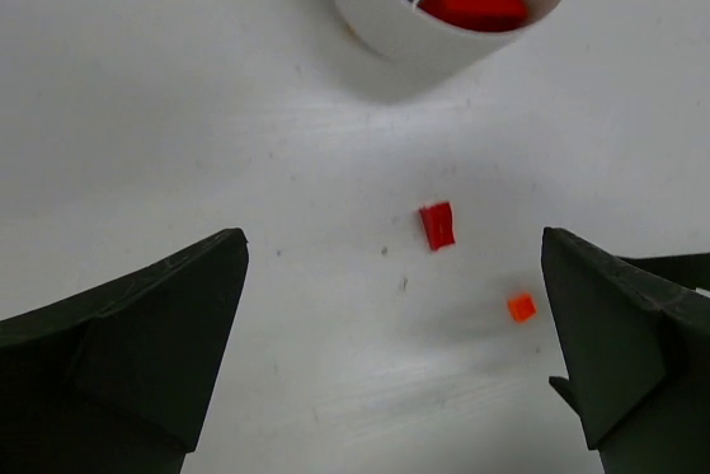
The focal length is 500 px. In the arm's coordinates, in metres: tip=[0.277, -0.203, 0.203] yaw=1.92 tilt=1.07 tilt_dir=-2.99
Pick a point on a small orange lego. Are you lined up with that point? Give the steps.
Small orange lego: pixel (523, 308)
Spot straight below the gripper: (302, 249)
Gap right in the picture ~ 0.163 m
Gap up in the picture ~ -0.043 m
Picture right, in the arm's axes = (cos(yaw), sin(yaw)) = (cos(1.92), sin(1.92)) = (-0.342, 0.940)
Picture up, in the arm's axes = (-sin(yaw), cos(yaw)) = (-0.940, -0.342)
Move = gap right * picture right + gap up * picture up = 0.163 * (-0.342, 0.940) + (-0.043) * (-0.940, -0.342) = (-0.015, 0.168) m
Target = tip + move = (0.277, -0.203) + (-0.015, 0.168) = (0.262, -0.035) m
Distance to move = sqrt((-0.015)**2 + 0.168**2) = 0.169 m
Lined up (within 0.02 m)? 0.169 >= 0.02, so no
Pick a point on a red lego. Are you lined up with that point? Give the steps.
Red lego: pixel (436, 216)
Spot straight below the gripper: (302, 249)
Gap right in the picture ~ 0.088 m
Gap up in the picture ~ 0.022 m
Picture right, in the arm's axes = (cos(yaw), sin(yaw)) = (cos(1.92), sin(1.92)) = (-0.342, 0.940)
Picture up, in the arm's axes = (-sin(yaw), cos(yaw)) = (-0.940, -0.342)
Move = gap right * picture right + gap up * picture up = 0.088 * (-0.342, 0.940) + 0.022 * (-0.940, -0.342) = (-0.051, 0.075) m
Target = tip + move = (0.277, -0.203) + (-0.051, 0.075) = (0.226, -0.128) m
Distance to move = sqrt((-0.051)**2 + 0.075**2) = 0.091 m
Lined up (within 0.02 m)? 0.091 >= 0.02, so no
